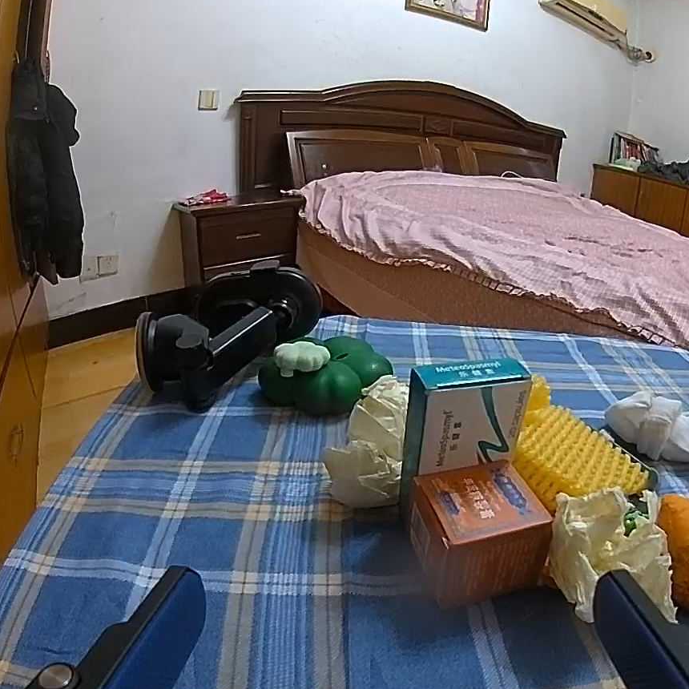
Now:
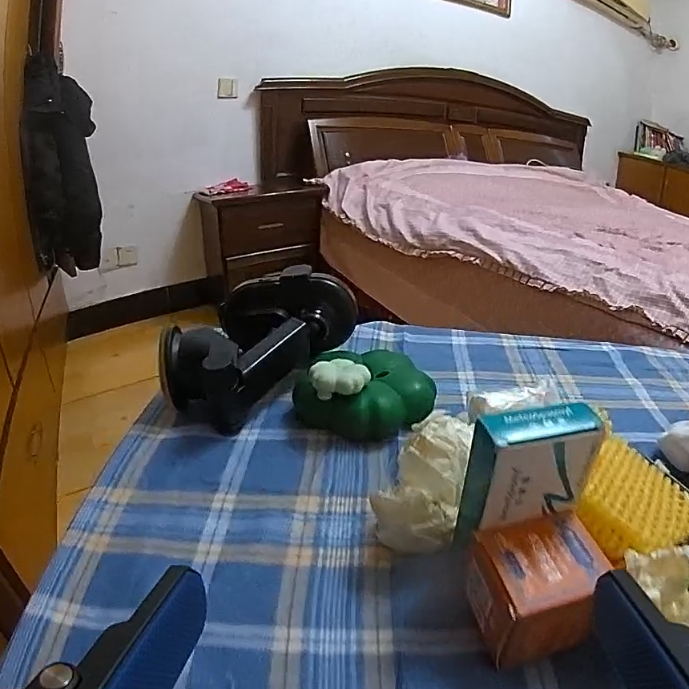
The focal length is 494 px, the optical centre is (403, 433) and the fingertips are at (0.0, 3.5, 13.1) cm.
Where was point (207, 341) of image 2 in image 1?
[181, 326]
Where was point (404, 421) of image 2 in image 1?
[359, 394]
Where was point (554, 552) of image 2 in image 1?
[487, 493]
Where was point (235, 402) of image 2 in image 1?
[205, 381]
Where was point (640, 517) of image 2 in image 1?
[576, 471]
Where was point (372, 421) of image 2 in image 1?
[331, 397]
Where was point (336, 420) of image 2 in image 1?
[298, 395]
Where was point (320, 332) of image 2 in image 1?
[286, 320]
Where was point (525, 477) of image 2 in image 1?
[456, 422]
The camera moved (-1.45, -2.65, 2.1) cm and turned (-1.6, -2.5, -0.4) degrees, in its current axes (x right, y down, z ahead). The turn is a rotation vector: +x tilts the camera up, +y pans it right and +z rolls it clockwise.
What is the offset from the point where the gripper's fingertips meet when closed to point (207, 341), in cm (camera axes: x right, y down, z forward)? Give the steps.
Match in image 1: (181, 326)
Lens distortion: too large to triangulate
Depth by eye ~ 30.6 cm
Right of the camera ~ -13.0 cm
Down from the camera ~ -6.1 cm
From the fingertips = (right, down, depth) - fingertips = (-13.0, -6.1, 30.6) - (0.0, 3.5, 13.1) = (-13.0, -9.6, 17.5) cm
Would closing now pinch that exact spot? no
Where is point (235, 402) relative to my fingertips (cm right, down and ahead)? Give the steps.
Match in image 1: (205, 381)
Lens distortion: too large to triangulate
Depth by eye ~ 29.9 cm
Right of the camera ~ -10.6 cm
Down from the camera ~ -2.0 cm
From the fingertips = (right, down, depth) - fingertips = (-10.6, -2.0, 29.9) - (0.0, 3.5, 13.1) = (-10.6, -5.5, 16.8) cm
Would closing now pinch that exact spot? no
